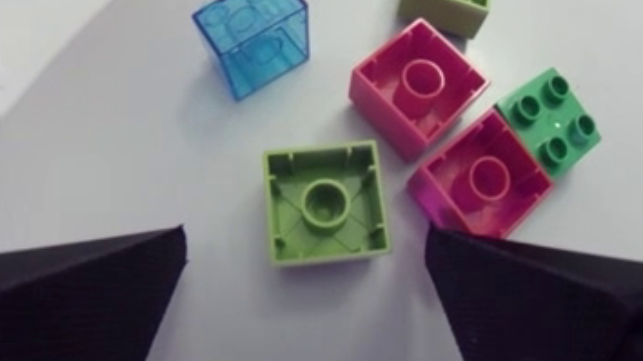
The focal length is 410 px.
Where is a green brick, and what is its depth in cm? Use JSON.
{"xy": [324, 180], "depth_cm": 11.0}
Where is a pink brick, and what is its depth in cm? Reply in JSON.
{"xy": [416, 82], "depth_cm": 12.7}
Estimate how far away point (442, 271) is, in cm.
9.8
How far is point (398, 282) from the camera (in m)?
0.12
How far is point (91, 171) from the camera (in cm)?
13.5
